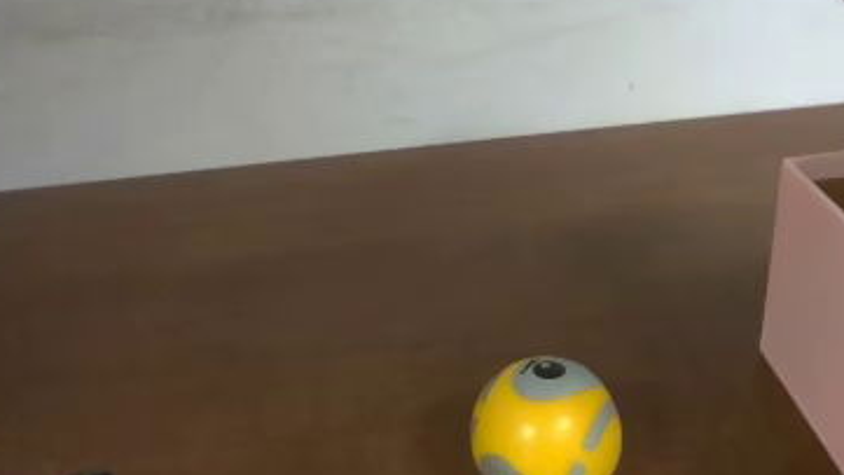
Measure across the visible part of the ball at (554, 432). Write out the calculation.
Real span ≈ 5.5 cm
Edges: (473, 432), (620, 432)
Span in pixels = 620 - 473 = 147 px
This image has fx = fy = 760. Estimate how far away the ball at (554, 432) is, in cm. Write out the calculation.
Depth = focal length * real span / span in pixels = 760 * 5.5 / 147 = 28.4 cm
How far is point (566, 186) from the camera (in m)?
0.542
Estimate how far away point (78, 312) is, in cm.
45.6
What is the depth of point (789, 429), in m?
0.325
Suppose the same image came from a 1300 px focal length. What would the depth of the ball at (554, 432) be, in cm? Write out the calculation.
Depth = focal length * real span / span in pixels = 1300 * 5.5 / 147 = 48.6 cm
